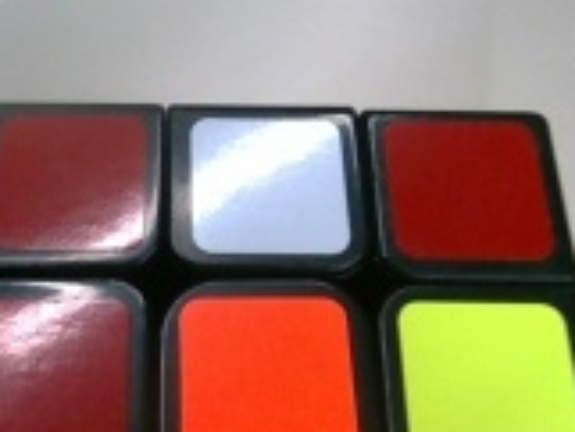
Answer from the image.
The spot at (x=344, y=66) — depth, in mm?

About 221 millimetres.

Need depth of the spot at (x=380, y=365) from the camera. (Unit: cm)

About 7.3 centimetres.

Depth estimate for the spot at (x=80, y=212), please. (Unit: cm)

About 7.6 centimetres.

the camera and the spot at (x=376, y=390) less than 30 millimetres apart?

No.

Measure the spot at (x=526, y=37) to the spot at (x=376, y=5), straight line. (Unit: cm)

About 3.9 centimetres.

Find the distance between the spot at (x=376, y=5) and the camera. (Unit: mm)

About 206 millimetres.

